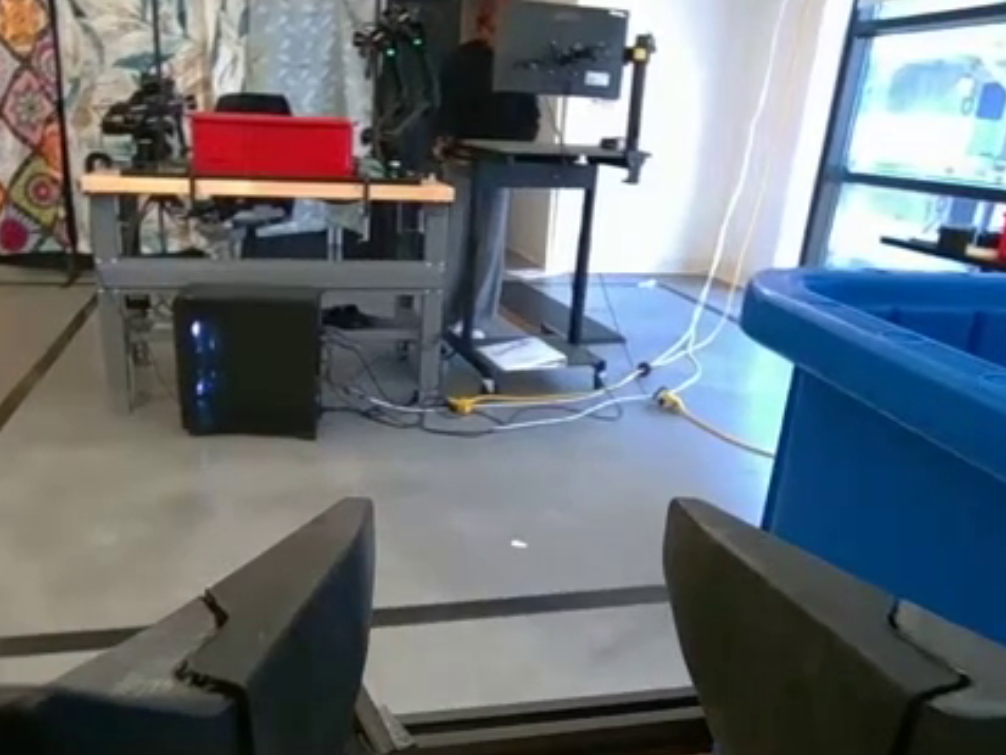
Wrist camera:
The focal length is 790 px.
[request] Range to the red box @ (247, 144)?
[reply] Approx. 2.6 m
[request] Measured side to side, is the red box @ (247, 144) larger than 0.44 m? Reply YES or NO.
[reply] NO
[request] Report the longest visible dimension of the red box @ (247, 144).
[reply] Approx. 0.5 m
